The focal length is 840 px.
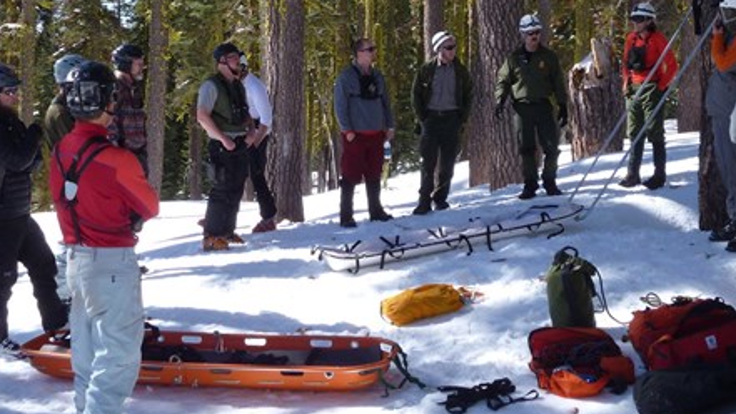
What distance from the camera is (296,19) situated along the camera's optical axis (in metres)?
11.4

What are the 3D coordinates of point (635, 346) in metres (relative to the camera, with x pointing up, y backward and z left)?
(-0.94, -5.70, -1.80)

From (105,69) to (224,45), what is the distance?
16.0ft

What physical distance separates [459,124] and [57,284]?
5.19 metres

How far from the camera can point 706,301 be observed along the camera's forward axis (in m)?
5.52

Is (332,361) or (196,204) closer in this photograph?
(332,361)

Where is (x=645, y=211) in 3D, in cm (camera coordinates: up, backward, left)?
(-4, -868, -285)

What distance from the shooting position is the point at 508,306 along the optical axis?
22.6 ft

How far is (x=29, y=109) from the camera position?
18.9 m

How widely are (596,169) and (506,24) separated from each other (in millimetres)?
2489

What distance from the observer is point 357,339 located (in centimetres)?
614

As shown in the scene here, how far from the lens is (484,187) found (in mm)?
13250

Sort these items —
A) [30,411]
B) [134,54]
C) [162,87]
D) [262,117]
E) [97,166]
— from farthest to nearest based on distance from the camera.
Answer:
[162,87]
[262,117]
[134,54]
[30,411]
[97,166]

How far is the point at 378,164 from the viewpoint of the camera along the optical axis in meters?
9.81

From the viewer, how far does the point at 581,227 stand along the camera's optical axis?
8524mm

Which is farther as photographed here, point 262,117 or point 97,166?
point 262,117

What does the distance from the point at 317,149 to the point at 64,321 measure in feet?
106

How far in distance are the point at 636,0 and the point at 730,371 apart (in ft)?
43.0

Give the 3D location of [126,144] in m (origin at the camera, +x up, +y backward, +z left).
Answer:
(0.60, -7.95, 2.32)

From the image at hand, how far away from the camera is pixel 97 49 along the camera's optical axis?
2692cm

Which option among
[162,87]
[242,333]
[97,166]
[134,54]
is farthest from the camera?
[162,87]

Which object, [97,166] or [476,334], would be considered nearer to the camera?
[97,166]

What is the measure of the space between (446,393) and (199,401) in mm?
1667
